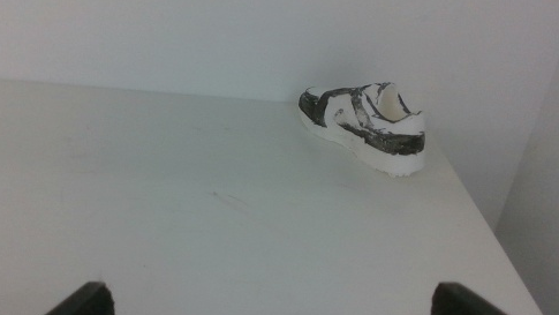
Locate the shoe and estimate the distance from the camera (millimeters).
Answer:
(364, 125), 523 millimeters

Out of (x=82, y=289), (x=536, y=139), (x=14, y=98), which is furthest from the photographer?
(x=536, y=139)

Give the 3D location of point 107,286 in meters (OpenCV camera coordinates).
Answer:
(-0.115, 0.086, 0.340)

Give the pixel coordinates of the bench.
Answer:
(223, 224)

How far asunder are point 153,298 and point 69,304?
0.251 m

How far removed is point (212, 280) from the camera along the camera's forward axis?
357mm

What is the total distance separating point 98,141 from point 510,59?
1.567ft

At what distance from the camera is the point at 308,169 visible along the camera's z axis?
1.682 ft

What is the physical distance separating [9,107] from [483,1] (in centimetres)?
53.4

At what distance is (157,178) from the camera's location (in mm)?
465

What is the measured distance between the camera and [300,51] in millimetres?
622

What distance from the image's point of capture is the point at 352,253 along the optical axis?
40.4 cm

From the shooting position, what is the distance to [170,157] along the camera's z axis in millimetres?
501

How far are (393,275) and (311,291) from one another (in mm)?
67

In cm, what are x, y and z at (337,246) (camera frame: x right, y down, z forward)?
(4.5, 6.9, 40.9)

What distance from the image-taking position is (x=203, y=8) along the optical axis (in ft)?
1.939

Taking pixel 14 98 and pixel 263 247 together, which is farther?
pixel 14 98

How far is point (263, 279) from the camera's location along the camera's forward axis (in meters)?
0.365
